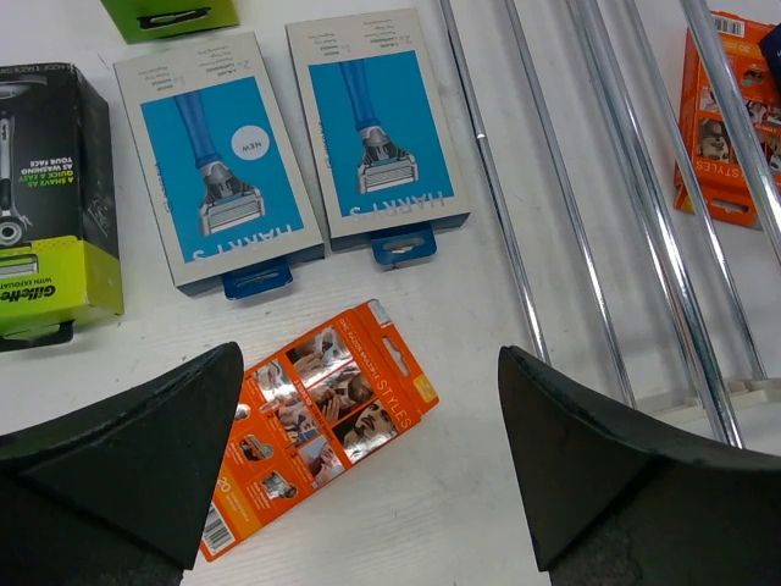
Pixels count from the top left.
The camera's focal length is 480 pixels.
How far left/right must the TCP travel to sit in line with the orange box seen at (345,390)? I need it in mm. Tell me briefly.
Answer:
26 mm to the left.
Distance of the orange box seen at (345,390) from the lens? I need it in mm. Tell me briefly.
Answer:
345 mm, roughly.
